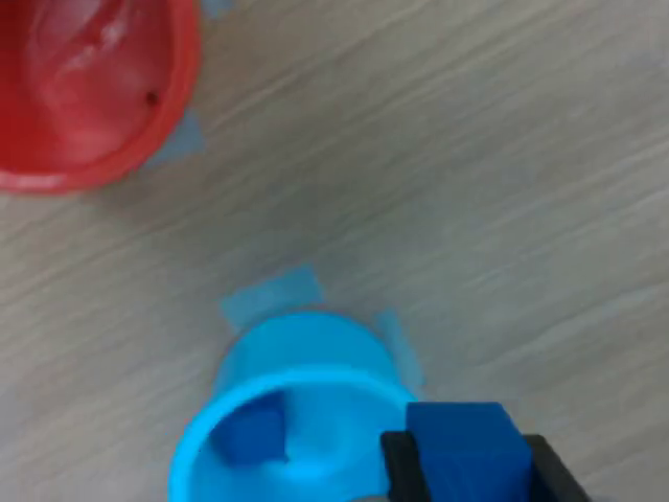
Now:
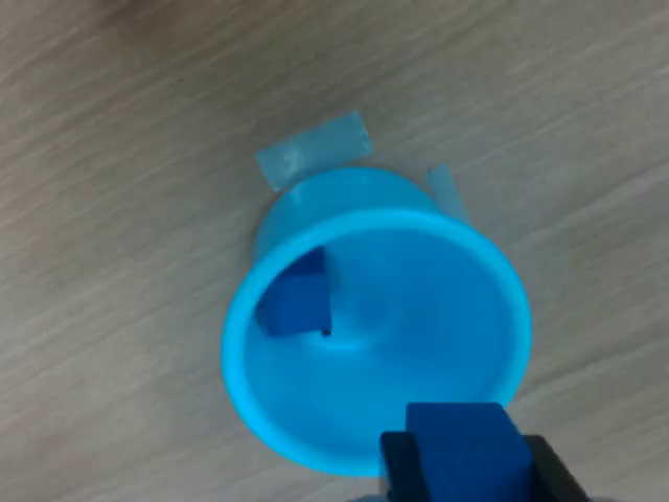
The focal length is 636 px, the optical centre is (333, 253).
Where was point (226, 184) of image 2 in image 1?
[193, 326]
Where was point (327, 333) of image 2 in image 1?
[286, 460]
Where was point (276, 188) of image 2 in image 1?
[238, 328]
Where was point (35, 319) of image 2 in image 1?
[17, 446]
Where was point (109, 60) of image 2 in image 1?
[92, 224]
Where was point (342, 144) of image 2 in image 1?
[297, 291]
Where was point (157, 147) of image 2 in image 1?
[132, 296]
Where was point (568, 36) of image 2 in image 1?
[492, 202]
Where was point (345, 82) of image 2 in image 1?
[298, 240]
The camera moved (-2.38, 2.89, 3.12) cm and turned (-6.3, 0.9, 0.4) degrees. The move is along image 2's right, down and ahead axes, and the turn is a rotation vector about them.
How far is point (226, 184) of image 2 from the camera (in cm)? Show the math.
Match in image 1: (193, 326)
Lens distortion: small
Corrected for the turn = (193, 326) rotated by (6.3, -0.9, -0.4) degrees = (184, 257)
Parallax in y = 257 − 184 = 73 px
Pixels from centre = 257 − 253 = 4 px
Depth = (focal length × move down − pixels from centre × move ahead) / parallax = (636 × 2.89 − 4 × 3.12) / 73 = (1838.04 − 12.48) / 73 = 1825.56 / 73 = 25.0 cm
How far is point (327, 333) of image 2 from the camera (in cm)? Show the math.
Match in image 1: (286, 460)
Lens distortion: small
Corrected for the turn = (286, 460) rotated by (6.3, -0.9, -0.4) degrees = (279, 386)
Parallax in y = 386 − 333 = 53 px
Pixels from centre = 386 − 253 = 133 px
Depth = (focal length × move down − pixels from centre × move ahead) / parallax = (636 × 2.89 − 133 × 3.12) / 53 = (1838.04 − 414.96) / 53 = 1423.08 / 53 = 26.9 cm
